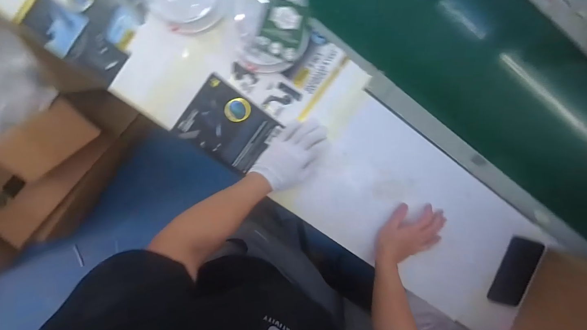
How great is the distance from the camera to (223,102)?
57.4 centimetres

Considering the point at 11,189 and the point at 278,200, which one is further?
the point at 11,189

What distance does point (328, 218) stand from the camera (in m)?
0.632

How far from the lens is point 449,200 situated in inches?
25.04

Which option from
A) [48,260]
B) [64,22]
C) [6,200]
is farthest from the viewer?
[48,260]

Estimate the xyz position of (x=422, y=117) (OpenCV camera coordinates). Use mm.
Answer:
(268, -97, 598)

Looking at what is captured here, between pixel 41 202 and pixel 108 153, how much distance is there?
0.915 feet

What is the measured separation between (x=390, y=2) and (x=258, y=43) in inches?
32.24

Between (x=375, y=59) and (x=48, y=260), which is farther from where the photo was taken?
(x=48, y=260)

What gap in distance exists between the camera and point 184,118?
586mm

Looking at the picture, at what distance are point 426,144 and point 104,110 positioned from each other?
41.48 inches

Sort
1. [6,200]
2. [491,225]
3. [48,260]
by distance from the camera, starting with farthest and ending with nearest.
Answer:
[48,260]
[6,200]
[491,225]

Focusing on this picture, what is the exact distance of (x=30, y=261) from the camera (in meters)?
1.325

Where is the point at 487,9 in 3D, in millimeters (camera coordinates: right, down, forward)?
(479, -382, 713)

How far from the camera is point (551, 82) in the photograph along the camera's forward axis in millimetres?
933

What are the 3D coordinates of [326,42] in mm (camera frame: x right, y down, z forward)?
(65, -237, 562)

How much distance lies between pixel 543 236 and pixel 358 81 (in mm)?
588

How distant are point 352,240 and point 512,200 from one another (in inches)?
15.93

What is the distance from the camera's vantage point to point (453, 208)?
638 millimetres

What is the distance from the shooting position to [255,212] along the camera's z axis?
69.9cm

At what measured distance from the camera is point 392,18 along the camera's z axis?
1030 mm

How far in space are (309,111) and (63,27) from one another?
1.581 ft
